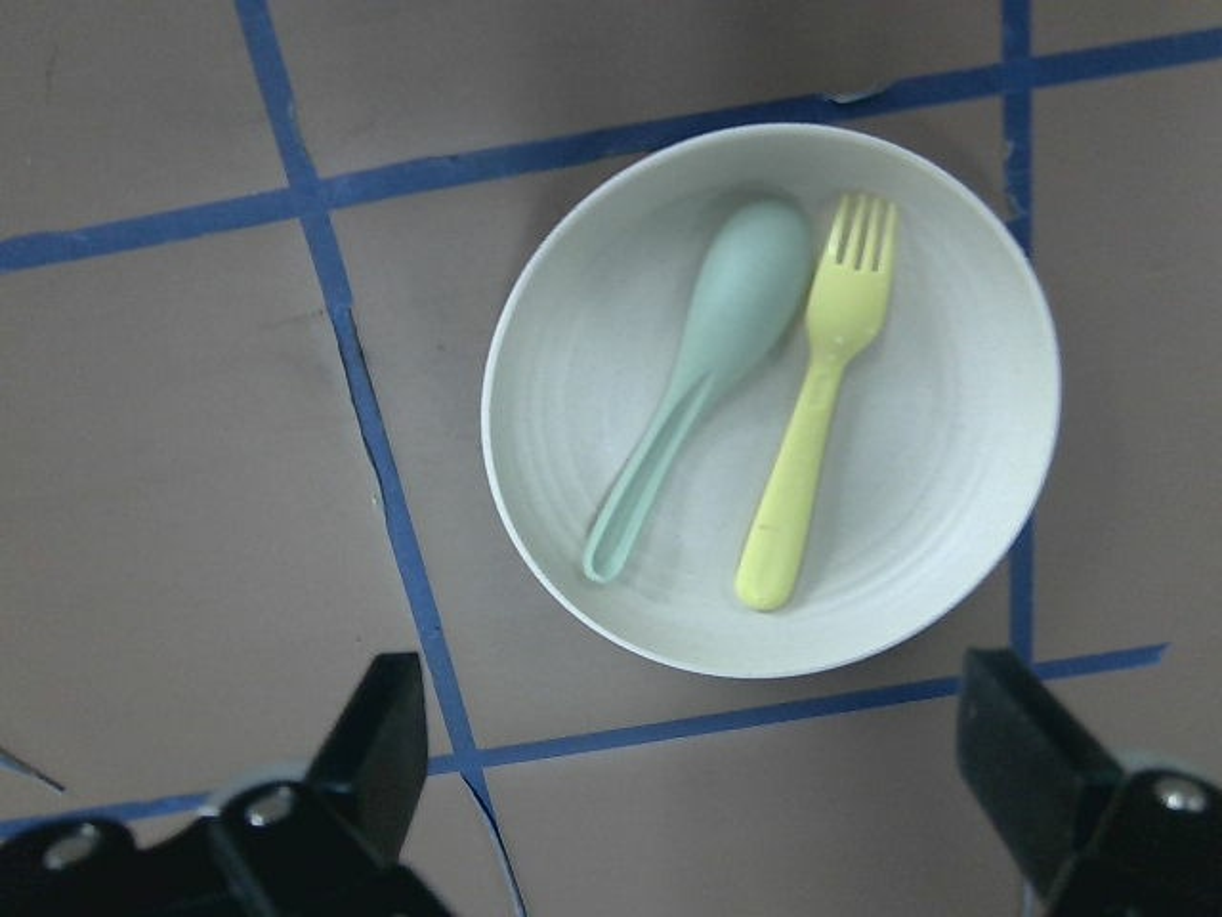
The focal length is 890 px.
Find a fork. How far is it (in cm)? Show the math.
Pixel: (850, 291)
Opposite edges: (767, 610), (875, 196)
Span in the image = sqrt((875 - 767)^2 + (610 - 196)^2) = 428 px
True span ≈ 15.6 cm
Depth = focal length * true span / span in the image = 890 * 15.6 / 428 = 32.4 cm
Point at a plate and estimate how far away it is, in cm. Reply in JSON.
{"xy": [944, 428], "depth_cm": 33.9}
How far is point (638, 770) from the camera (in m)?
0.39
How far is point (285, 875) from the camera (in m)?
0.09
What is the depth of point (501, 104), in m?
0.29
